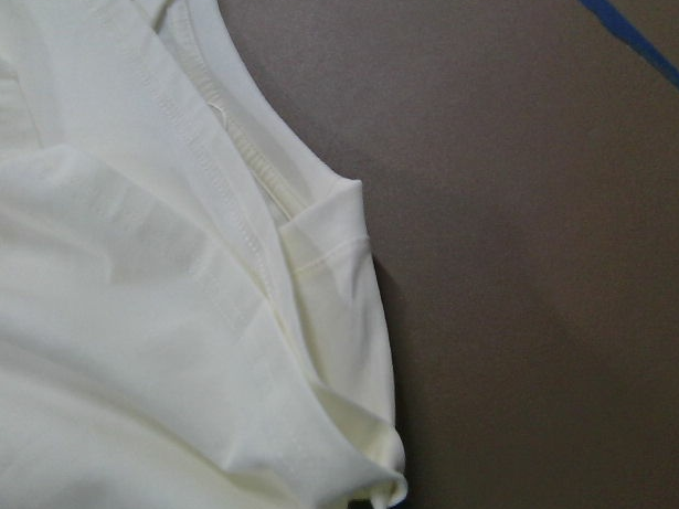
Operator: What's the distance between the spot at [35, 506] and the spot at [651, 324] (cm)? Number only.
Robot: 25.9
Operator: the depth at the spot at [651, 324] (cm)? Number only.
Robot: 21.1
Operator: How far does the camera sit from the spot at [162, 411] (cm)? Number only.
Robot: 20.8
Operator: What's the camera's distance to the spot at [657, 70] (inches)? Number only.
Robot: 9.1
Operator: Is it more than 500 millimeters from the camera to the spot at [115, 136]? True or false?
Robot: False
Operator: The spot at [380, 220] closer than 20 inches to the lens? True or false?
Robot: True
